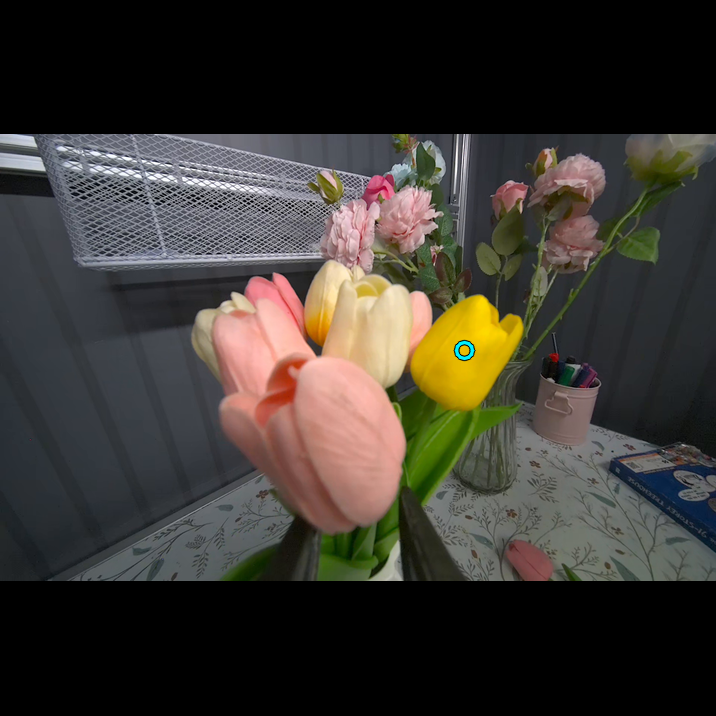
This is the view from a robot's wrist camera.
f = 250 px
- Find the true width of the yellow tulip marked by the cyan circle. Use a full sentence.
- The breadth of the yellow tulip marked by the cyan circle is about 32 mm.
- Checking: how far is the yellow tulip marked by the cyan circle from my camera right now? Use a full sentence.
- From the viewpoint of this photo, the yellow tulip marked by the cyan circle is 95 mm away.
